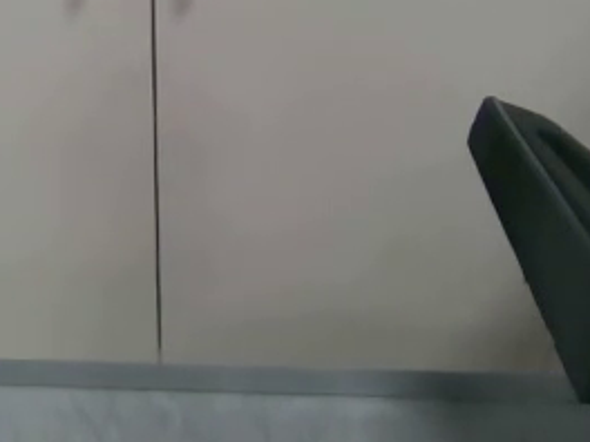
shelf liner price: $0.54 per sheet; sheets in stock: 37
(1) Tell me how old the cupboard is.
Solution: I can't tell the cupboard's age from a photo.
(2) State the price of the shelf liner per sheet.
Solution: $0.54 per sheet
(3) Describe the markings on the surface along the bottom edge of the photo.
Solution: Faint, mottled grey streaks
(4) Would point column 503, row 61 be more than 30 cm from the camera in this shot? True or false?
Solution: true
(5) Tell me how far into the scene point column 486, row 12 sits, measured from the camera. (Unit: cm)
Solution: 59 cm
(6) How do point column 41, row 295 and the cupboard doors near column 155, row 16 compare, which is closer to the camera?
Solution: the cupboard doors near column 155, row 16
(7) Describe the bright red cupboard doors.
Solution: The cupboard doors aren't red; they are a plain, pale greyish-beige.
